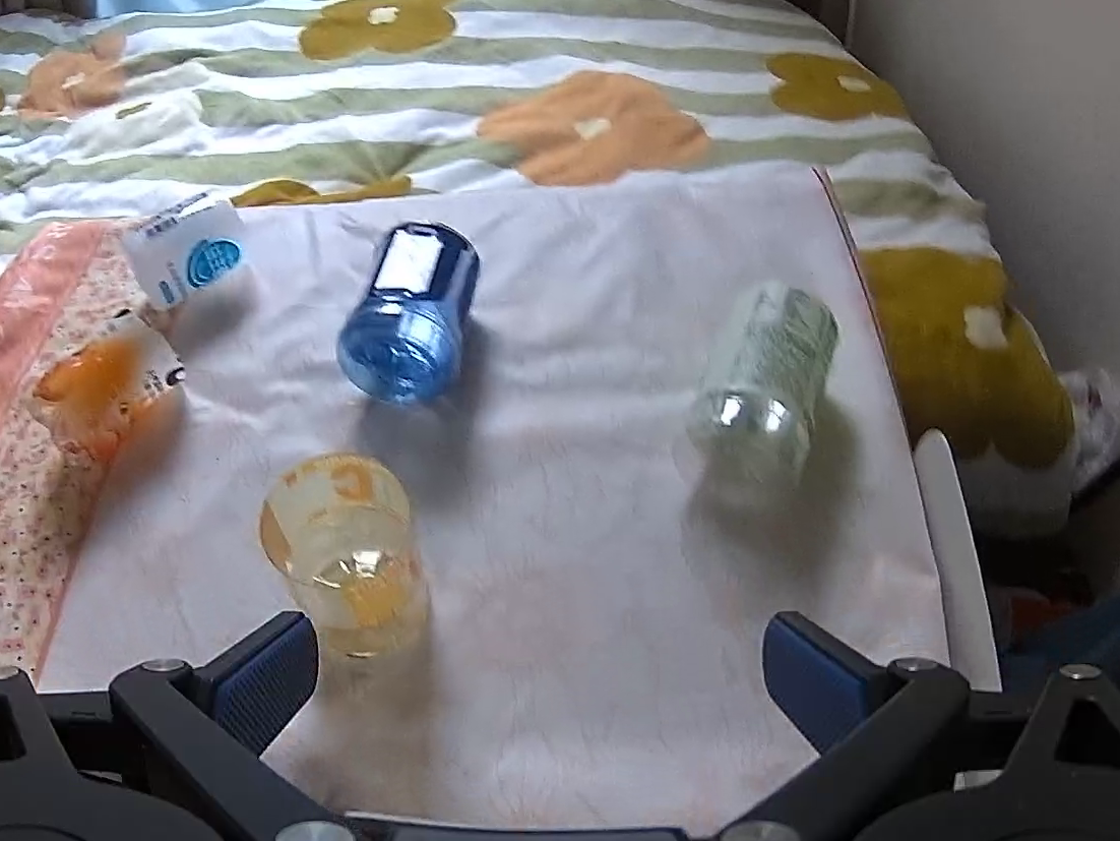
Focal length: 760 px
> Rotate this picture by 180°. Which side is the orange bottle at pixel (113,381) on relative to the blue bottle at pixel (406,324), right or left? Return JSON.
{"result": "right"}
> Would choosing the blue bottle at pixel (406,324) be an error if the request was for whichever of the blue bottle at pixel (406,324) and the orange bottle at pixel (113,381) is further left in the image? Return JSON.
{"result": "yes"}
